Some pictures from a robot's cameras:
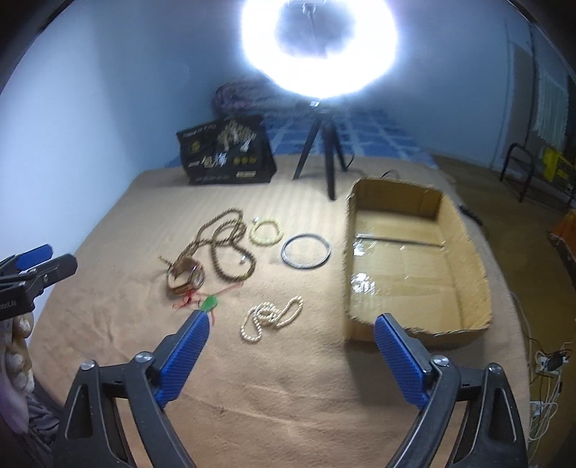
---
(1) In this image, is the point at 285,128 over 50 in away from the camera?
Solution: Nope
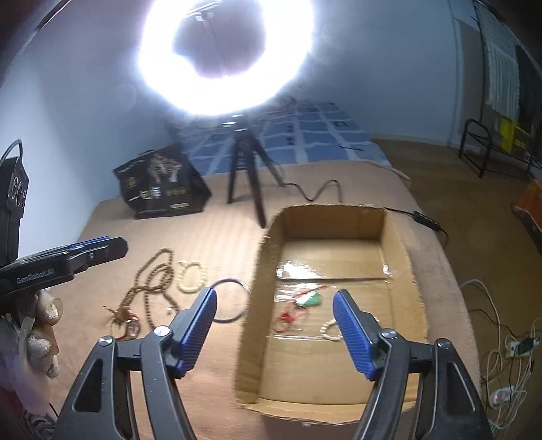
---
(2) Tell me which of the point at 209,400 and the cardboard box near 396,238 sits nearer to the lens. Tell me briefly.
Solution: That's the point at 209,400.
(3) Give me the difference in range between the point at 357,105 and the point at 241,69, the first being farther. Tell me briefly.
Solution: About 40.6 in further away.
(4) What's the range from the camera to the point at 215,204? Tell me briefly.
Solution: Maybe 18.2 in.
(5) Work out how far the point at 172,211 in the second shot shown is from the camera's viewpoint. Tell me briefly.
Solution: Approximately 17.9 in.
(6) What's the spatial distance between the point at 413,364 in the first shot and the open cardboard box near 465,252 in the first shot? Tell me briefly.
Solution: Approximately 10.4 in.
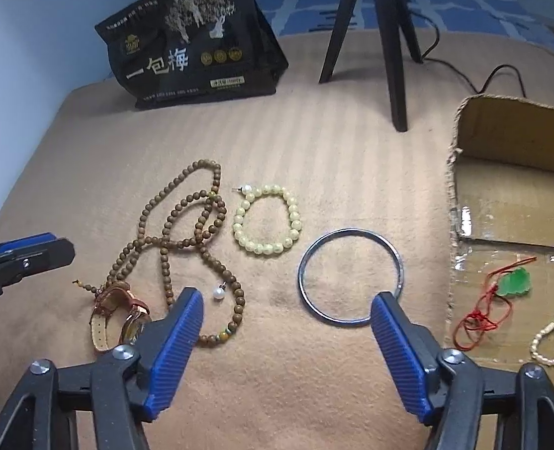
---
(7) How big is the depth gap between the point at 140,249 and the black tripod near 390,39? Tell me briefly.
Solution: By about 1.7 in.
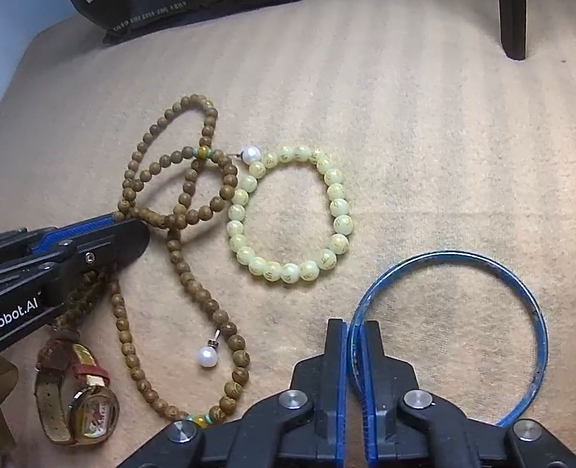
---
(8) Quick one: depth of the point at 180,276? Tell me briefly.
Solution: Looks like 6.2 in.
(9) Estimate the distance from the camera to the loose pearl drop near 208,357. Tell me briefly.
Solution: The loose pearl drop near 208,357 sits about 5.4 in away.
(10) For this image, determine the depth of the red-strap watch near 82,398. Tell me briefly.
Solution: That's 5.3 in.
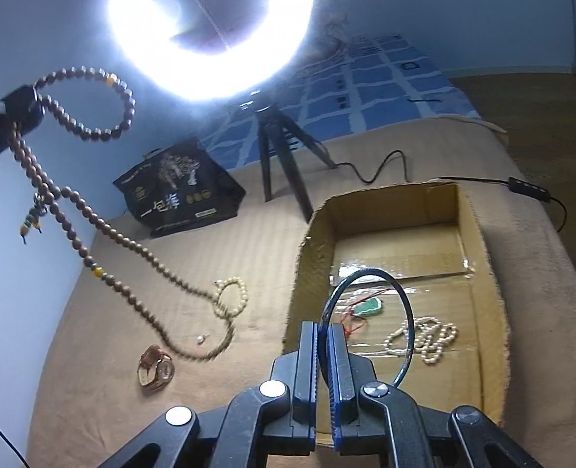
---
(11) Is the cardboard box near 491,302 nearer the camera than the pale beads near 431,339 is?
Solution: Yep
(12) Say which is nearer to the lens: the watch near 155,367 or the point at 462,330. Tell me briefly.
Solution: the point at 462,330
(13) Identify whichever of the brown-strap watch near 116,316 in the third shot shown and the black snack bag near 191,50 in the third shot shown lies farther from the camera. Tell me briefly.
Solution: Farther: the black snack bag
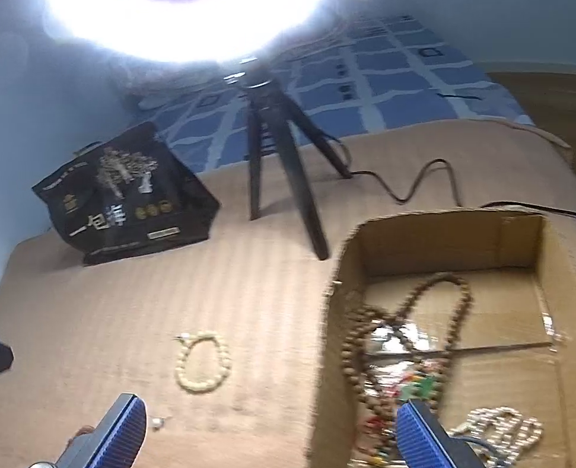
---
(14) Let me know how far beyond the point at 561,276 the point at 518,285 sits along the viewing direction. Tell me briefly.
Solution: The point at 518,285 is 1.9 in farther back.
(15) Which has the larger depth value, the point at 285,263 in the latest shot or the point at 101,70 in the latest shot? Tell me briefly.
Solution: Farther: the point at 101,70 in the latest shot
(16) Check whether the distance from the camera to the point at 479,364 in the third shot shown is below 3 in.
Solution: Nope
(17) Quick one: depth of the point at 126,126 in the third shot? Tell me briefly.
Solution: That's 15.6 in.
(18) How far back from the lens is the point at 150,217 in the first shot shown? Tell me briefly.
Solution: It's 18.0 in away.
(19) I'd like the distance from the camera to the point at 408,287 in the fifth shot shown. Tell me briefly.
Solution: About 11.6 in.
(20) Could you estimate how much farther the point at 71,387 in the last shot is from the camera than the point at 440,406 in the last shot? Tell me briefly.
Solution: Roughly 4.7 in.
